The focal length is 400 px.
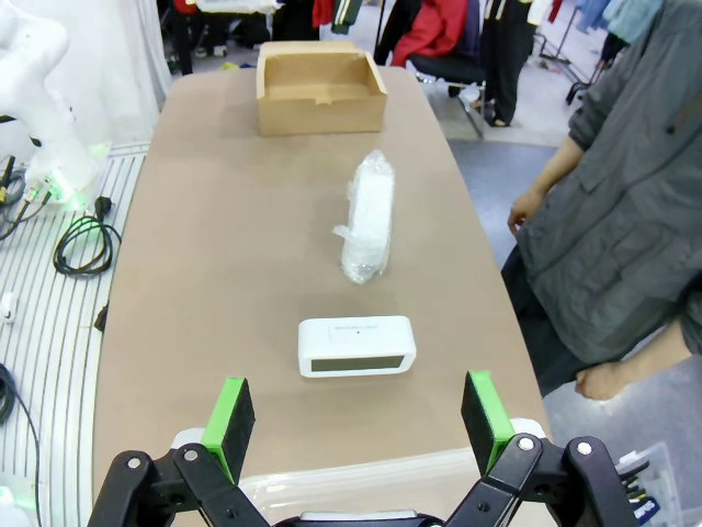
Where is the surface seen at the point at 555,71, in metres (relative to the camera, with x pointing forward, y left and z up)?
(3.238, -2.004, 1.968)

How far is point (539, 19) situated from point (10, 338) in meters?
2.79

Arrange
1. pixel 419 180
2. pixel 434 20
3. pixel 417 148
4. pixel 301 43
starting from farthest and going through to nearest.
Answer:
pixel 434 20 → pixel 301 43 → pixel 417 148 → pixel 419 180

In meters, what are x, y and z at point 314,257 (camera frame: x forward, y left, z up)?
(0.587, 0.055, 0.021)

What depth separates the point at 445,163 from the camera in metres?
0.73

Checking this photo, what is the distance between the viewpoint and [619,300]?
0.54 m

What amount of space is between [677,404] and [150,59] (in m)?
3.23

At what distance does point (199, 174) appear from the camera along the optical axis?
664 mm

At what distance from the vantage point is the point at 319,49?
0.79m

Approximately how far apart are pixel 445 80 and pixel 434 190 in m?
1.68

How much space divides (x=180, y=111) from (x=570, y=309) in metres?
0.87

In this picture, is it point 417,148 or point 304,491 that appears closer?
point 304,491

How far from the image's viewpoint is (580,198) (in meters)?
0.60

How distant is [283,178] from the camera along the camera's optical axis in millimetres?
672

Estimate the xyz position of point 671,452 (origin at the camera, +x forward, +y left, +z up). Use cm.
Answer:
(128.5, -149.0, -84.1)

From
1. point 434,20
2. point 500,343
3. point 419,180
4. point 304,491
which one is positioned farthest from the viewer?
point 434,20

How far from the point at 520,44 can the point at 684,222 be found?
7.094 feet

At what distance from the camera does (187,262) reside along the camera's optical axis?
562 mm

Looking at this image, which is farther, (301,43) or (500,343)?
(301,43)

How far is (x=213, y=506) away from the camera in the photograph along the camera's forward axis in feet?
0.24

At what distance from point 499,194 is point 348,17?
4.000ft

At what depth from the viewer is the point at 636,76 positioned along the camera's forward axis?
1.532 ft

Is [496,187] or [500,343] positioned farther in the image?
[496,187]
